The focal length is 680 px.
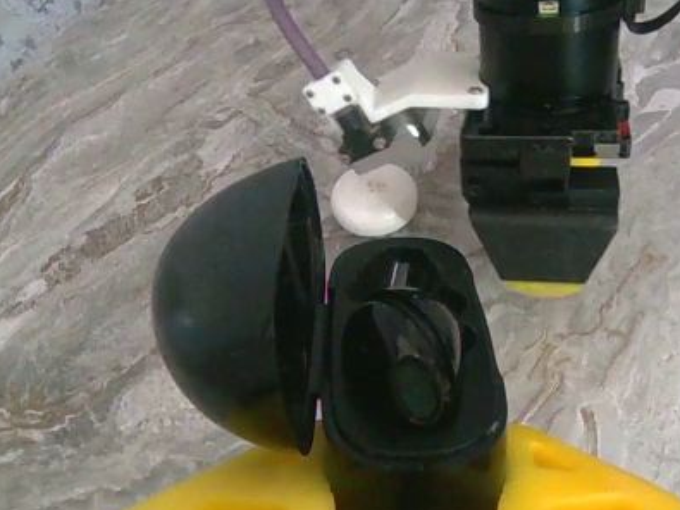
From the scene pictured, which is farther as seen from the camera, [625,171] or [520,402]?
[625,171]

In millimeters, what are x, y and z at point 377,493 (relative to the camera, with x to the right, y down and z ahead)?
(4, 24, 68)

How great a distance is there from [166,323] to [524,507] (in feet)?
0.131

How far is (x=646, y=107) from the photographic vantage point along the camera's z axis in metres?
0.410

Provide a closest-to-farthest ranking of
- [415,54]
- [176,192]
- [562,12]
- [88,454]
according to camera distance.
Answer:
1. [562,12]
2. [88,454]
3. [176,192]
4. [415,54]

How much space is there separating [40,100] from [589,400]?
1.501ft

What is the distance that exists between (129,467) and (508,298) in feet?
0.644

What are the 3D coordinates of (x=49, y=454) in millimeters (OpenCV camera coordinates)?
(-136, 93, 335)

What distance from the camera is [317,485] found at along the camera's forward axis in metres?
0.072

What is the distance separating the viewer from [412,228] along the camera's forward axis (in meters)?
0.383

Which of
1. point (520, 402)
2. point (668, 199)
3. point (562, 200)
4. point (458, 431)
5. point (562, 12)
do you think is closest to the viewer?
point (458, 431)

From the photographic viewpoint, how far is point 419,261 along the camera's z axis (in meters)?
0.098

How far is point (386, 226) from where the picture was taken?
373 mm

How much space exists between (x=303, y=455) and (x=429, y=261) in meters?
0.035

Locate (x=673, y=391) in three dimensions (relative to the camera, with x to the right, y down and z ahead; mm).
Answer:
(149, 61, 291)

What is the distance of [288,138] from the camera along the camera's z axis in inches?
17.88

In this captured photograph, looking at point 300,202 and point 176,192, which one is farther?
point 176,192

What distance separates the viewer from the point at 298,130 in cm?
45.8

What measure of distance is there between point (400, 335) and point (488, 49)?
0.706 feet

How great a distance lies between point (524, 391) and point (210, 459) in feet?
0.476

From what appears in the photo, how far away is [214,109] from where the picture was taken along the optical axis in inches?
19.28

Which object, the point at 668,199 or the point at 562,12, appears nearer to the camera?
the point at 562,12

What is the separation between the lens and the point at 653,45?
1.475 ft
